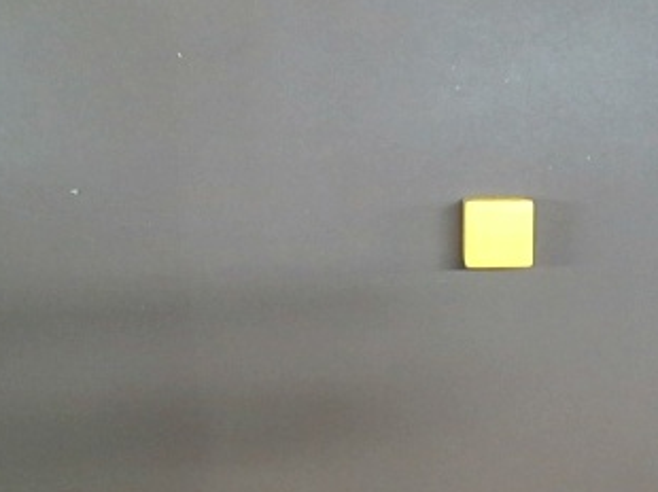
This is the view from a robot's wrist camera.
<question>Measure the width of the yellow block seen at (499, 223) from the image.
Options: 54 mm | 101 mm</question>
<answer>54 mm</answer>
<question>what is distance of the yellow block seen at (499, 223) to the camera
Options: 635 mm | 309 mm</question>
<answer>635 mm</answer>
